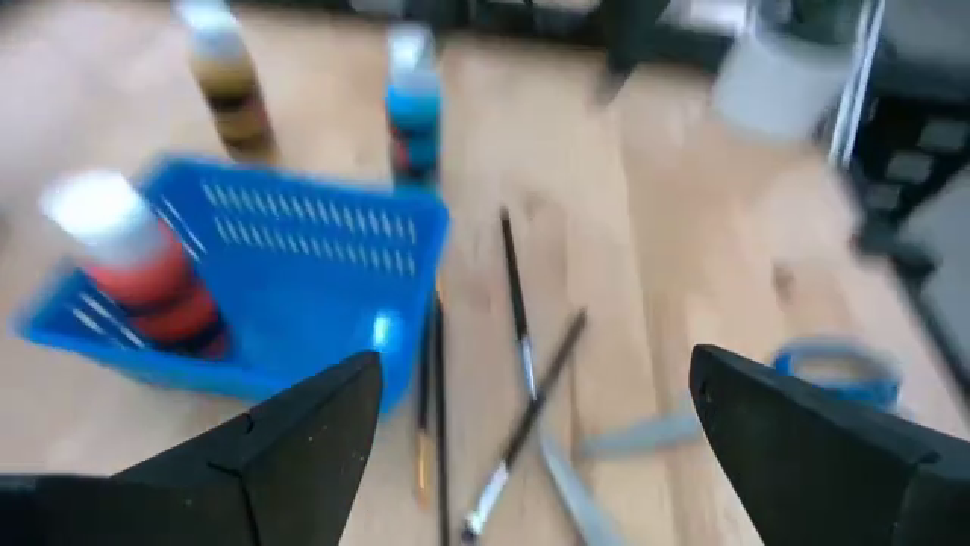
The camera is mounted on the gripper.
Q1. Which is farther from the gripper's fingertips, the blue bottle located at (413,111) or the red-and-white bottle located at (131,249)?
A1. the blue bottle

Q2. The brown bottle located at (228,84) is fixed in place; which horizontal direction should the blue bottle located at (413,111) be shifted to reach it?
A2. left

Q3. quick depth q: does the red-and-white bottle located at (131,249) need to go farther from the cam or closer to the cam to get to the brown bottle located at (228,84)?
A3. farther

Q4. In the image, does the brown bottle located at (228,84) appear up or down from the red-and-white bottle located at (131,249)?
A4. up

